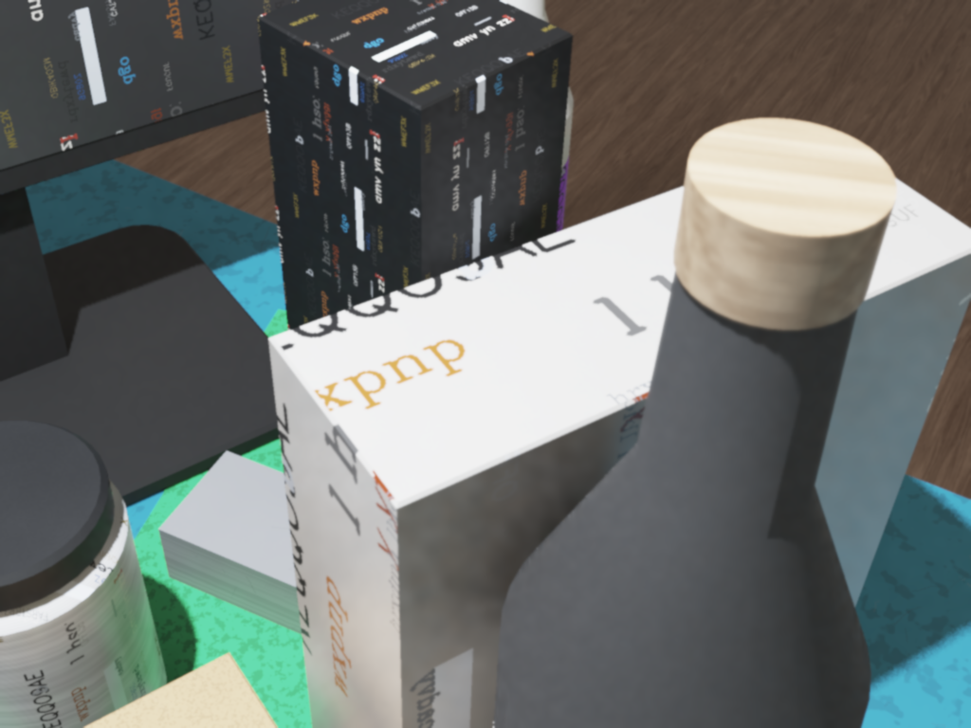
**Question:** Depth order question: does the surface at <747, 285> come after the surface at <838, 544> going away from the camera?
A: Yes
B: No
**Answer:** B: No

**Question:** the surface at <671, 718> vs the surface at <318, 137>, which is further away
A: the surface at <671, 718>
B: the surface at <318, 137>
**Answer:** B: the surface at <318, 137>

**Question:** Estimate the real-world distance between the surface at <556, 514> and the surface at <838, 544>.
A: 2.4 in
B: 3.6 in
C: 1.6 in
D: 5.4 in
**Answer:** D: 5.4 in

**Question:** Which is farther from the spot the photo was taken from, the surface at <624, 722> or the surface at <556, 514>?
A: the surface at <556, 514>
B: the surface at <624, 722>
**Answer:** A: the surface at <556, 514>

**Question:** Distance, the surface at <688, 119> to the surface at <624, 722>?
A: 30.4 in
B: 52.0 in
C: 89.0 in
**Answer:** C: 89.0 in

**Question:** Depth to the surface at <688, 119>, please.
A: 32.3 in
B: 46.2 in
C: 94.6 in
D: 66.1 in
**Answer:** C: 94.6 in

